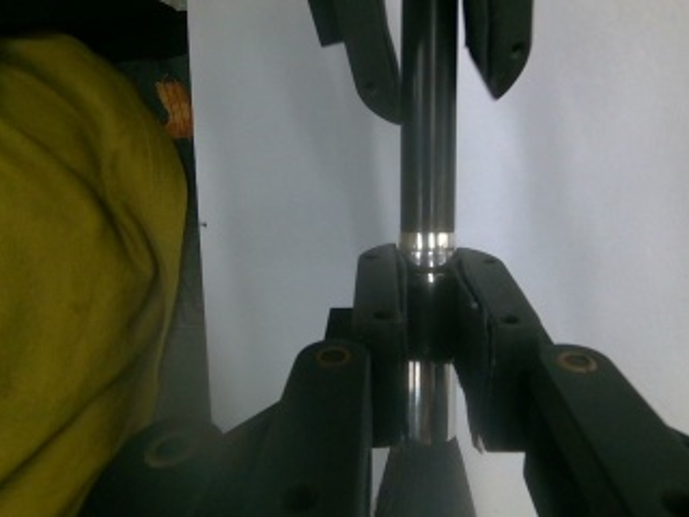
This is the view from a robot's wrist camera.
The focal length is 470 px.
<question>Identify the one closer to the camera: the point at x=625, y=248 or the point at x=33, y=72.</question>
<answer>The point at x=625, y=248</answer>
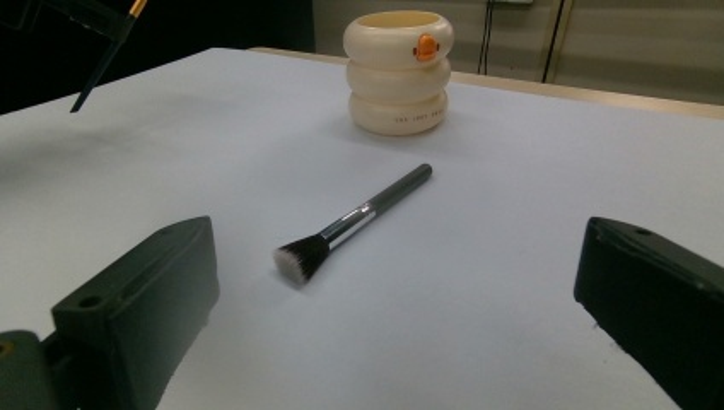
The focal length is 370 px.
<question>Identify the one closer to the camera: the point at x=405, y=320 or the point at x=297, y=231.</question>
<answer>The point at x=405, y=320</answer>
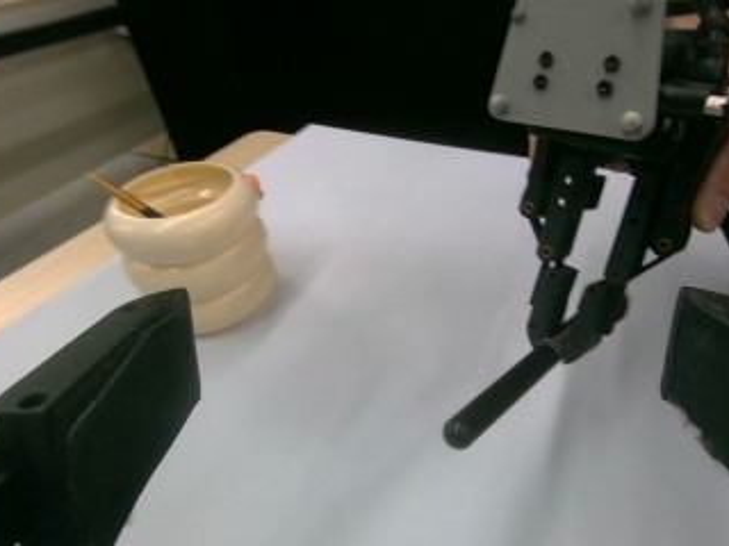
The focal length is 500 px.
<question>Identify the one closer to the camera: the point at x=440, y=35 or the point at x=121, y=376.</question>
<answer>The point at x=121, y=376</answer>
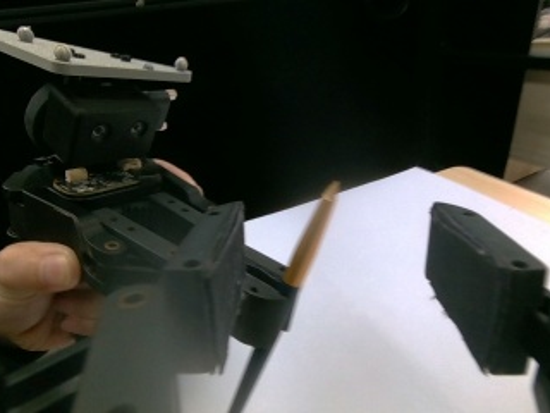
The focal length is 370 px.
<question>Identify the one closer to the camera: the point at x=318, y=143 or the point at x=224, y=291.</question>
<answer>The point at x=224, y=291</answer>
